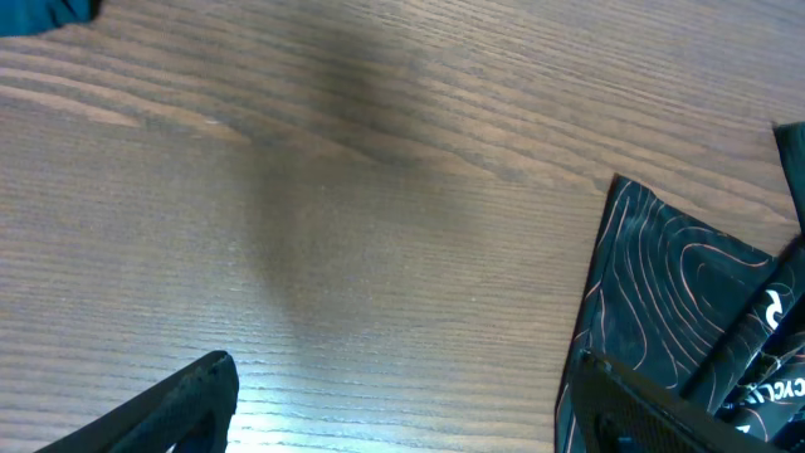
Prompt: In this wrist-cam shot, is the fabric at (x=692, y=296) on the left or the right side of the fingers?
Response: Right

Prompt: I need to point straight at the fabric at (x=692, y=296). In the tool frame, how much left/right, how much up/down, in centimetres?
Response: Right 22.0 cm / down 11.2 cm

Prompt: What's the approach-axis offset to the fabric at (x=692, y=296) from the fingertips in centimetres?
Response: 18.6 cm

